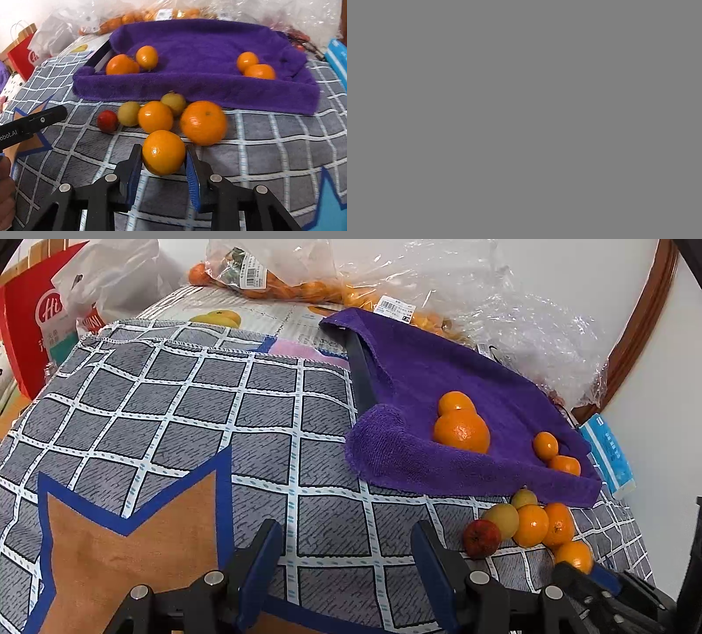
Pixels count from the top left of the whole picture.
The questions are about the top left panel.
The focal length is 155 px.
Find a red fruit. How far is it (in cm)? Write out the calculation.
Pixel: (107, 121)
Endpoints: (107, 109), (107, 133)
Size in the image = 133 - 109 = 24 px
True size ~ 2.5 cm
Depth = focal length * true size / size in the image = 155 * 2.5 / 24 = 16.1 cm
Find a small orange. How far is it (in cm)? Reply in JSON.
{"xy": [164, 157], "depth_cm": 9.9}
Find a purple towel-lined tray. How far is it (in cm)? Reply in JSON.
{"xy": [198, 89], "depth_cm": 15.4}
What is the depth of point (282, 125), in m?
0.133
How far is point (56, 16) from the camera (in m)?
0.405
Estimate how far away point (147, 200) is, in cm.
10.6
